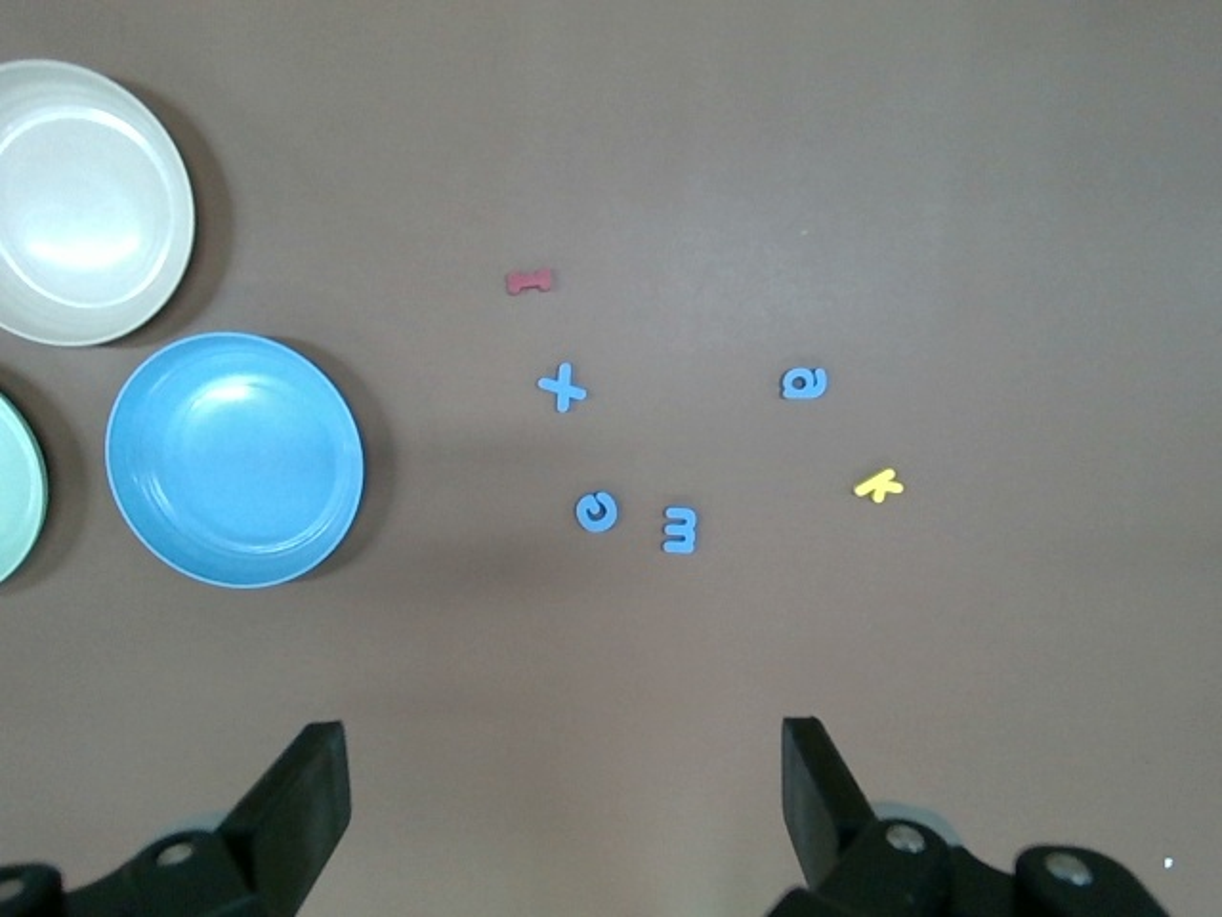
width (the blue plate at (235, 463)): 7.7 inches
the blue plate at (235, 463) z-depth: 22.8 inches
